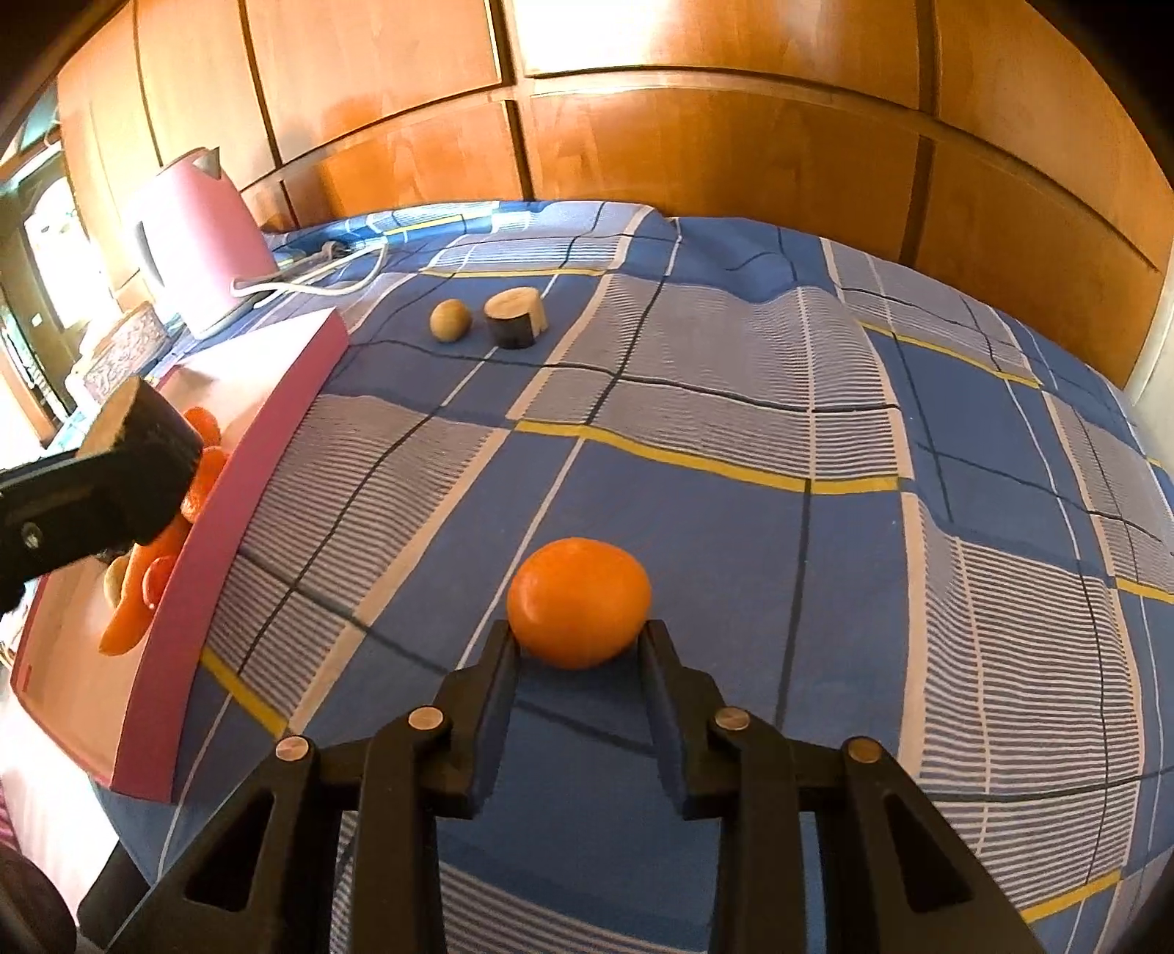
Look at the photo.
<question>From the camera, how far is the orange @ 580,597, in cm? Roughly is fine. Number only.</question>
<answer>11</answer>
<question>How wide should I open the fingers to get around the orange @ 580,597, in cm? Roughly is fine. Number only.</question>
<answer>3</answer>
